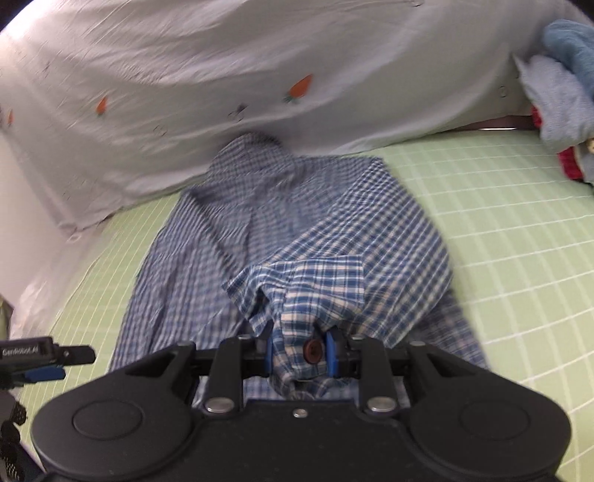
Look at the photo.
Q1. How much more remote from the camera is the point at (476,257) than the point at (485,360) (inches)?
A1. 3.4 inches

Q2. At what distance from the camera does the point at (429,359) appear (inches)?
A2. 3.2 inches

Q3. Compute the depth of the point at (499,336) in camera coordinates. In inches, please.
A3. 7.9 inches

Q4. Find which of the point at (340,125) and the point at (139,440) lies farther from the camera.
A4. the point at (340,125)

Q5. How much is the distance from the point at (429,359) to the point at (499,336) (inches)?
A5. 7.4 inches

